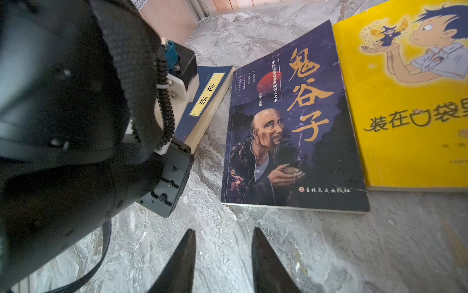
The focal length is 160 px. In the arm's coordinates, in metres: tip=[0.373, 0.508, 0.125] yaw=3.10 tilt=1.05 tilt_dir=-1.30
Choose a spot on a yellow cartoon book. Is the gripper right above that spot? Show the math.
Yellow cartoon book: at (402, 45)
Going straight down, the gripper lands at: (268, 240)
Offset right in the image ~ 0.166 m
Offset up in the image ~ 0.170 m
Image right, in the arm's axes = (cos(yaw), sin(yaw)) = (cos(3.10), sin(3.10)) = (-0.999, 0.042)
Image up, in the arm's axes = (-sin(yaw), cos(yaw)) = (-0.042, -0.999)
Move = offset right * image right + offset up * image up = 0.166 * (-0.999, 0.042) + 0.170 * (-0.042, -0.999) = (-0.173, -0.163) m
New position = tip + move = (0.373, 0.508) + (-0.173, -0.163) = (0.200, 0.345) m
Distance to move = sqrt((-0.173)**2 + (-0.163)**2) = 0.238 m
Lined up (within 0.02 m)? 0.238 >= 0.02, so no
